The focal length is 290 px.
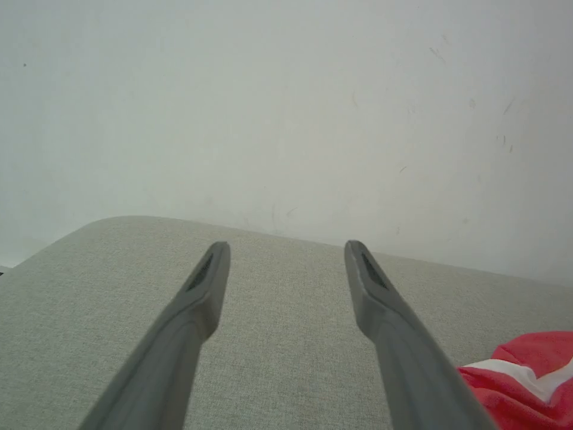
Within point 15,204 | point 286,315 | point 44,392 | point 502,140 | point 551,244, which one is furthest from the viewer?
point 15,204

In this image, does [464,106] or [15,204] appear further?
[15,204]

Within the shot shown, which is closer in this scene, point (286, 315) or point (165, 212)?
point (286, 315)

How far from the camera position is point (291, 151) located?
55.6 centimetres

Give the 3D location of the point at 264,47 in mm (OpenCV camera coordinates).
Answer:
(-37, -282, 484)

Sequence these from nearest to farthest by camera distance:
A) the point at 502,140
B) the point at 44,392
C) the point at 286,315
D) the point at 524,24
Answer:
the point at 44,392 < the point at 286,315 < the point at 524,24 < the point at 502,140

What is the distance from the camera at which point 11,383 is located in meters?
0.221

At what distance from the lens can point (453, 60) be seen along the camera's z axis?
45.3 centimetres

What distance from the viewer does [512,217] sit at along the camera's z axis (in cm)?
55.6

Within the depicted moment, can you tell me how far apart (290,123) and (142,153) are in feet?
0.999

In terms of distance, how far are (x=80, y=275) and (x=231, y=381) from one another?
226 millimetres

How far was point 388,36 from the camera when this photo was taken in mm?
453

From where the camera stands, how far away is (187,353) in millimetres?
69

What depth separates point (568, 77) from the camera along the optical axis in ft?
1.433

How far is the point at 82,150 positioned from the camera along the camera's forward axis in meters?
0.604

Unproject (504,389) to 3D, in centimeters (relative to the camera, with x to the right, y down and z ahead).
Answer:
(16.8, 13.5, 21.6)

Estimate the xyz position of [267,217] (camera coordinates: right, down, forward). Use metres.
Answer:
(-0.042, 0.006, 0.623)

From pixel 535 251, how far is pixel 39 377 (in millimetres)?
794

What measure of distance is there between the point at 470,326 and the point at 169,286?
336 millimetres

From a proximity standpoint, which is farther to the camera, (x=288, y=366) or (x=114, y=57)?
(x=114, y=57)

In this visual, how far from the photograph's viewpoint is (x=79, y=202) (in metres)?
0.663

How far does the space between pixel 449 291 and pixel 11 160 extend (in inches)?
34.73

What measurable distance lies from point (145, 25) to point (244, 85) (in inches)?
7.61
